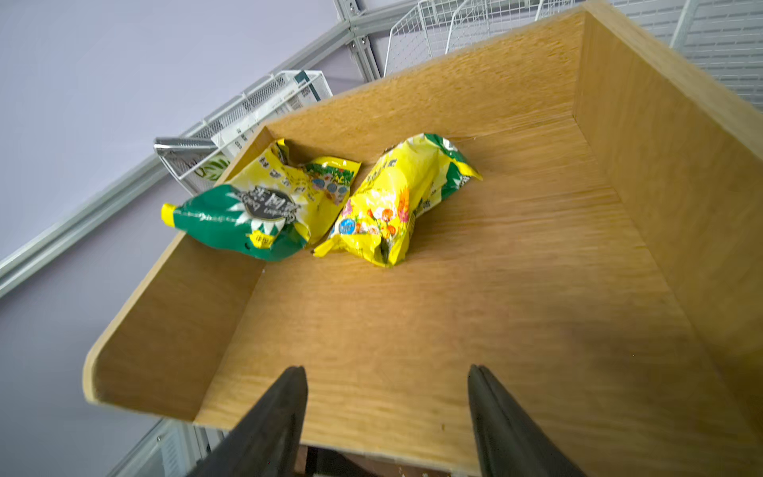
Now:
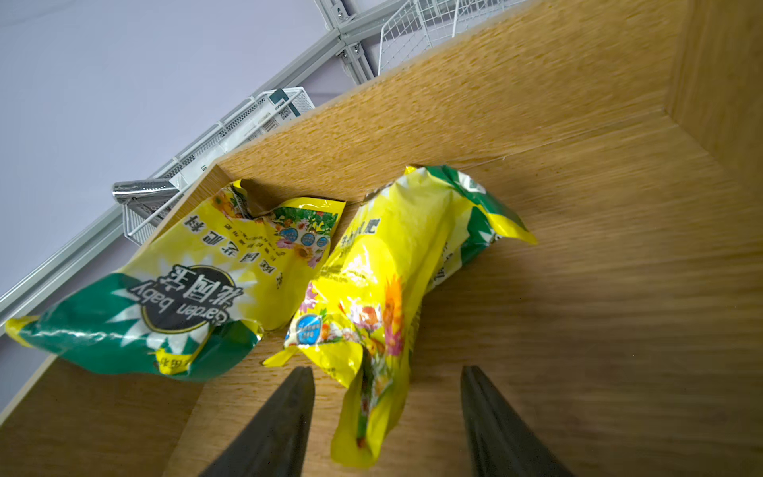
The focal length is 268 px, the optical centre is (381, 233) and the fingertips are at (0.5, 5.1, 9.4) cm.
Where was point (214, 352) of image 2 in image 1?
[281, 243]
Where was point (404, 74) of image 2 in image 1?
[412, 74]
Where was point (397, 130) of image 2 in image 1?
[404, 112]
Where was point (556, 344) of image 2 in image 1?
[488, 236]
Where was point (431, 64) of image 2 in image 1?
[430, 70]
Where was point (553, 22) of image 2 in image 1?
[506, 53]
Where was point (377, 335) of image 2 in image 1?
[392, 223]
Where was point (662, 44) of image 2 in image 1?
[568, 74]
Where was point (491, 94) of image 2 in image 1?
[468, 94]
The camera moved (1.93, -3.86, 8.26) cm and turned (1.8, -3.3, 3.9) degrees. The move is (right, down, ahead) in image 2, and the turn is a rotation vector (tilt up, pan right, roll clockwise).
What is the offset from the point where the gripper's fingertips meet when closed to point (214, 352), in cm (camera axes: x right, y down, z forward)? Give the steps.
Same point in image 1: (281, 243)
Lens distortion: small
Without the rotation = (281, 243) rotated by (-1.8, 3.3, -3.9) degrees = (299, 257)
Parallax in y = 257 - 352 = -95 px
Pixels from centre = 257 - 233 = 24 px
Depth = (focal length × move down - pixels from centre × move ahead) / parallax = (268 × (-3.86) - 24 × 8.26) / (-95) = (-1034.48 - 198.24) / (-95) = -1232.72 / (-95) = 13.0 cm
Right of the camera ≈ -8.2 cm
Down from the camera ≈ 5.4 cm
Offset = (right, down, depth) - fingertips = (-8.2, 5.4, 13.0) - (0.5, 5.1, 9.4) = (-8.7, 0.3, 3.6) cm
Between the fingers? no
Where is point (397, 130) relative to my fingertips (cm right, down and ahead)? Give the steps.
Same point in image 1: (404, 112)
Lens distortion: small
Without the rotation = (404, 112) rotated by (-1.8, 3.3, -3.9) degrees = (411, 120)
Parallax in x = 411 - 397 = 14 px
Pixels from centre = 411 - 381 = 30 px
Depth = (focal length × move right - pixels from centre × move ahead) / parallax = (268 × 1.93 - 30 × 8.26) / 14 = (517.24 - 247.8) / 14 = 269.44 / 14 = 19.2 cm
Right of the camera ≈ 1.1 cm
Down from the camera ≈ -6.9 cm
Offset = (right, down, depth) - fingertips = (1.1, -6.9, 19.2) - (0.5, 5.1, 9.4) = (0.6, -12.0, 9.8) cm
Between the fingers? no
